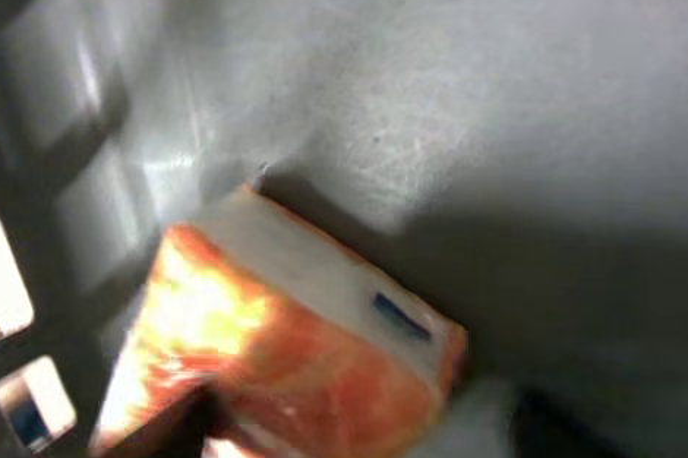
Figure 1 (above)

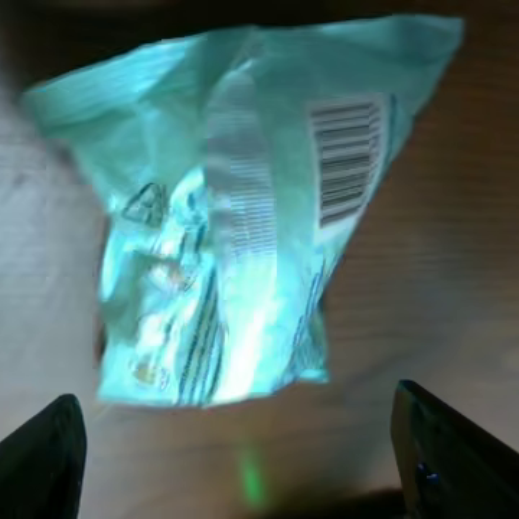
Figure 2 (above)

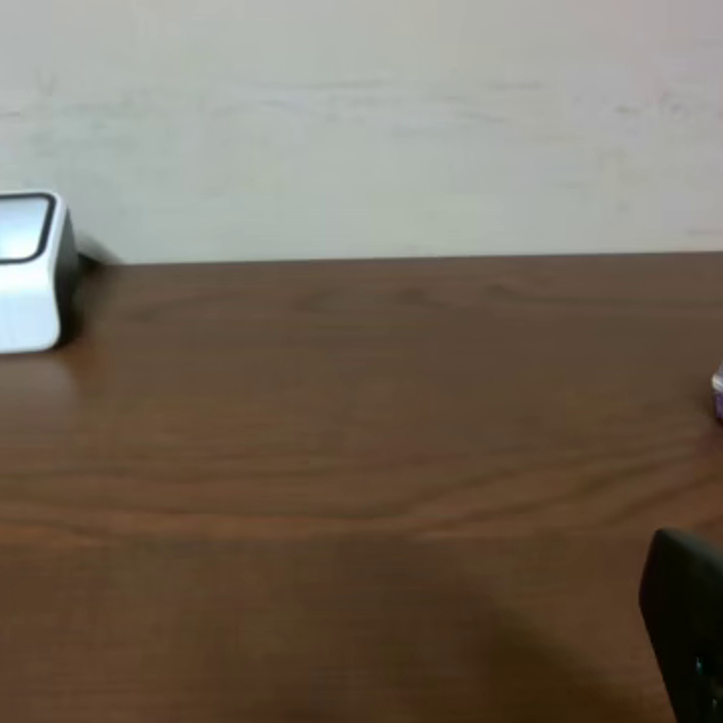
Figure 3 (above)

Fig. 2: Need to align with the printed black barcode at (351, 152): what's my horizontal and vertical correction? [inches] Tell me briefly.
Approximately 1.1 in right and 2.0 in up.
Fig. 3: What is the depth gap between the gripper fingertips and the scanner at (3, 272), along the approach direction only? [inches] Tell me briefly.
That'd be 13.9 in.
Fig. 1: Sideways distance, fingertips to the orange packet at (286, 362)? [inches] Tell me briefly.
0.5 in left, more or less.
